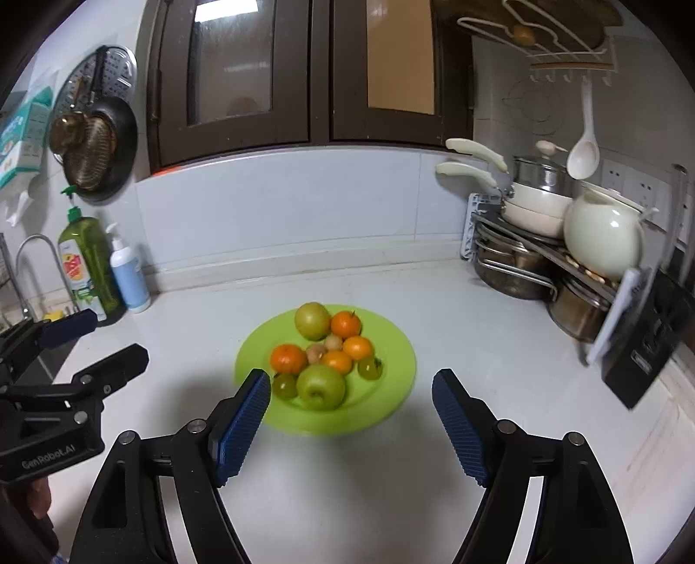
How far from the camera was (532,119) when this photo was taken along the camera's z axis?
389 mm

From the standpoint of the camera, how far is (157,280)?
0.473 metres

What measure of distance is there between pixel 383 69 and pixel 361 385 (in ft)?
2.042

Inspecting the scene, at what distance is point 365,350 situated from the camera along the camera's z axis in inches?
12.45

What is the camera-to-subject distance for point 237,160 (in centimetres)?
41.3

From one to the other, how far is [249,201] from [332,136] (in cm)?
21.9

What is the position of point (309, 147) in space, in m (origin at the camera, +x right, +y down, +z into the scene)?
(-0.083, -0.300, 0.468)

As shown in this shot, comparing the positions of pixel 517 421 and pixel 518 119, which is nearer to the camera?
pixel 517 421

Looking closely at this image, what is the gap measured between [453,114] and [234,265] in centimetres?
61.2

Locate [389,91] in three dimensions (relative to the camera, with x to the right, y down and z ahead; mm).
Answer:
(84, -459, 459)

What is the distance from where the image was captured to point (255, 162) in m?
0.425

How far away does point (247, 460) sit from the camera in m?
0.214

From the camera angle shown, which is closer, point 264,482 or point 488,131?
point 264,482

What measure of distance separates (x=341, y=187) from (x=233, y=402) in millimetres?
476

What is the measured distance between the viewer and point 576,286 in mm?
335

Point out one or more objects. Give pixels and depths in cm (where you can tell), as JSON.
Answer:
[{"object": "green plate", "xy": [391, 360], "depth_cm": 31.8}, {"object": "white pump bottle", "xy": [126, 278], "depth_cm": 37.5}, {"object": "yellow-green pear", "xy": [312, 320], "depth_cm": 34.5}, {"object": "green apple", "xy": [320, 386], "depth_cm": 24.7}, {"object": "green dish-soap bottle", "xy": [89, 265]}]

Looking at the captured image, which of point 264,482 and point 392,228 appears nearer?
point 264,482

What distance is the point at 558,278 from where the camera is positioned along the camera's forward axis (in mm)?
389
